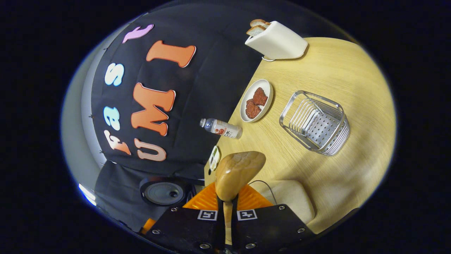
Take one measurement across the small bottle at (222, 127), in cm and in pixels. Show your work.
Physical size ≈ 18.2 cm
Edge pixels: (200, 122), (241, 133)
Size in pixels = sqrt((241 - 200)^2 + (133 - 122)^2) = 42 px
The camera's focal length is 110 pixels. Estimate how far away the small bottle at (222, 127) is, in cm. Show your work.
Depth = focal length * physical size / size in pixels = 110 * 18.2 / 42 = 47.7 cm
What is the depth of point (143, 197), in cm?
30.4
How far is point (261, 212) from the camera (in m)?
0.058
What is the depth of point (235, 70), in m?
0.561
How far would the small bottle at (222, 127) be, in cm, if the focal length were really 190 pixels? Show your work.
Depth = focal length * physical size / size in pixels = 190 * 18.2 / 42 = 82.3 cm
